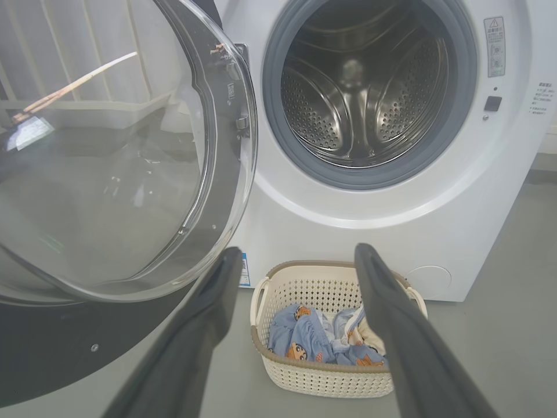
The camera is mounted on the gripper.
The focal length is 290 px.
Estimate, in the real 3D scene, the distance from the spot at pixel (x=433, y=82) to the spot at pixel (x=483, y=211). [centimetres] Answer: 25.4
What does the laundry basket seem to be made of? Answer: The basket seems to be made of plastic.
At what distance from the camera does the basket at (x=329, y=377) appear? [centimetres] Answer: 44.0
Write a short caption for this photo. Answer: A gripper reaches toward a basket of clothes in front of an open front-loading washing machine.
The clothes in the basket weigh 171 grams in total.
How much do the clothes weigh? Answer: The clothes weigh 171 grams in total.
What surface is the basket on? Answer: The basket is on a smooth grey floor.
